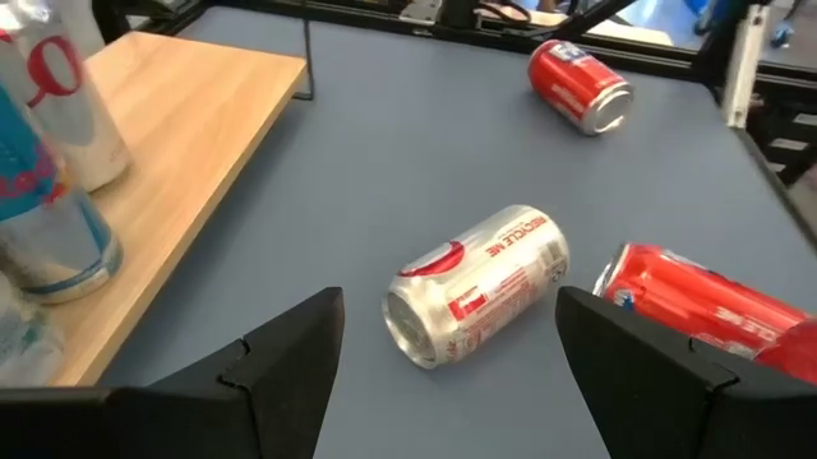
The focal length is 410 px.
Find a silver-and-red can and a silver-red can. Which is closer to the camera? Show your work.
Silver-and-red can: at (577, 83), depth ≈ 44.2 cm
Silver-red can: at (461, 292), depth ≈ 23.2 cm
Depths: 23.2 < 44.2
Closer: silver-red can
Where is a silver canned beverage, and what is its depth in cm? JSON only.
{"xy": [60, 250], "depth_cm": 19.8}
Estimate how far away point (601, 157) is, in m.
0.44
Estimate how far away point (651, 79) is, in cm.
58.0
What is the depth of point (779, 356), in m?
0.18
